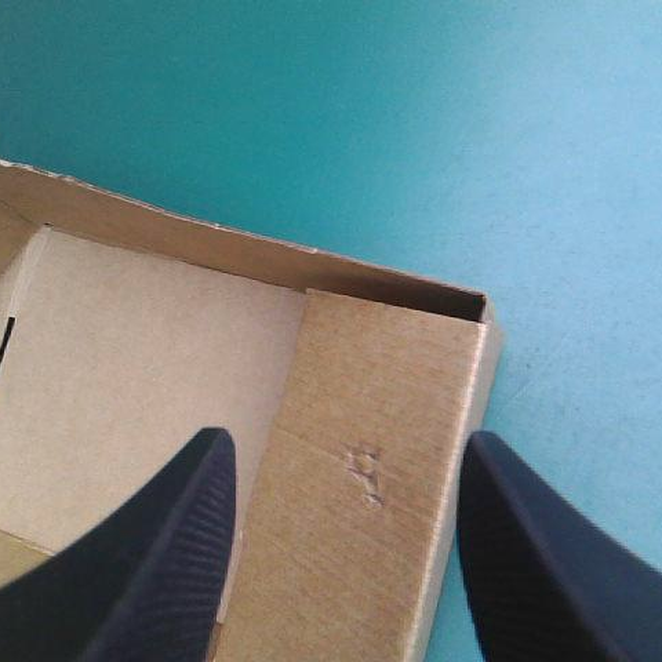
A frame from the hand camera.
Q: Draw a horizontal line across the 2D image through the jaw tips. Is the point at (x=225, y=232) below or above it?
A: In the 2D image, the point at (x=225, y=232) is above the jaw tips.
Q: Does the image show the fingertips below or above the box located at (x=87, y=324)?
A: The fingertips appear below the box located at (x=87, y=324) in the image.
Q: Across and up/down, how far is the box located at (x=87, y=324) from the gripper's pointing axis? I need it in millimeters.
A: Move 154 millimeters to the left and 88 millimeters down.
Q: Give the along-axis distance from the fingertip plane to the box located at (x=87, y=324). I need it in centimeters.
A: Looks like 27.7 centimeters.
